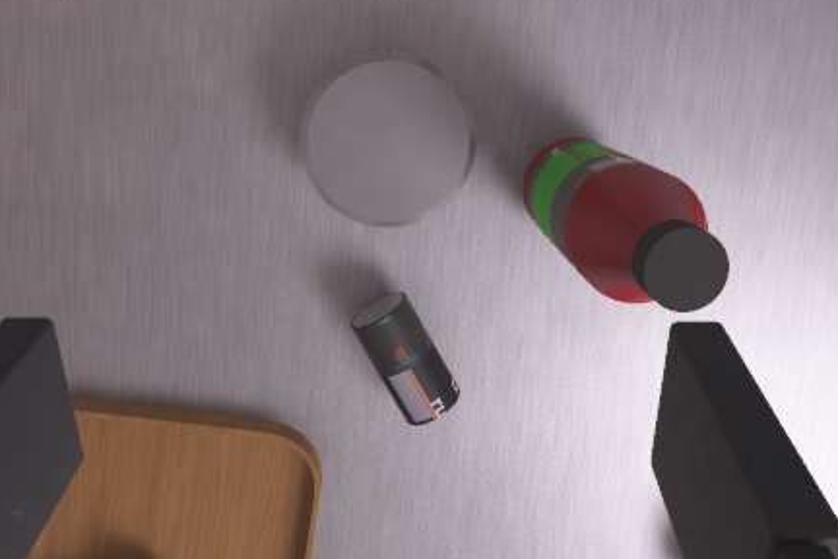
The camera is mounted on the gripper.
What move in the plane normal to the approach direction makes the tool tip face the tray at pixel x=181, y=519 head-on in meters? Digits only. Use signs: + is right and up.
(-0.130, -0.270)
Distance from the jaw tips to the battery at pixel x=406, y=358 along the approach axis in meters? Digits only.
0.231
Is the bottle at pixel x=625, y=226 within 0.05 m of the gripper's line of approach?
no
